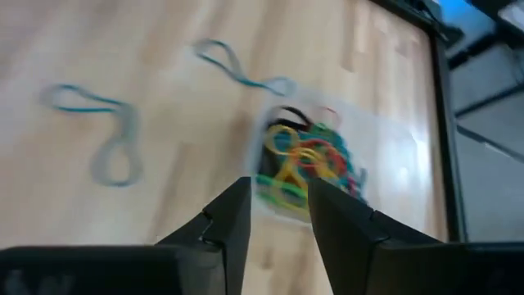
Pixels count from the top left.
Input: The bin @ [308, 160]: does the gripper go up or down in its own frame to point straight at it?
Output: down
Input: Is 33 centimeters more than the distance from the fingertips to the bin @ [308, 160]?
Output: yes
